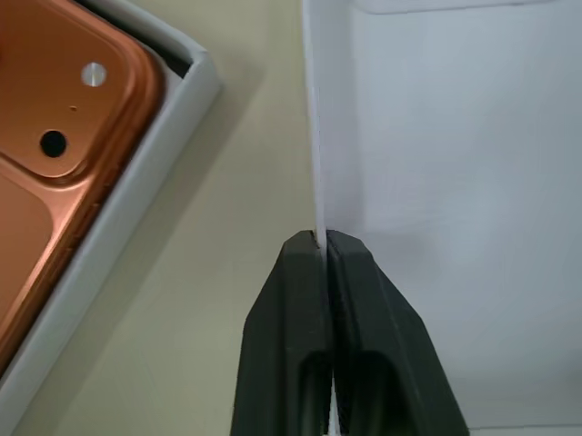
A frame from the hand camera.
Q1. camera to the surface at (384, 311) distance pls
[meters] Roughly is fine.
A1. 0.06 meters.

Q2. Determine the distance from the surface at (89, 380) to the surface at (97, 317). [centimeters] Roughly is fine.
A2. 2 centimeters.

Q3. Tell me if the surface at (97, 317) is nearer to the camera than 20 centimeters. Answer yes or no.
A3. Yes.

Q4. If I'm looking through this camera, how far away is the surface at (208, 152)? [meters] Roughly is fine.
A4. 0.11 meters.

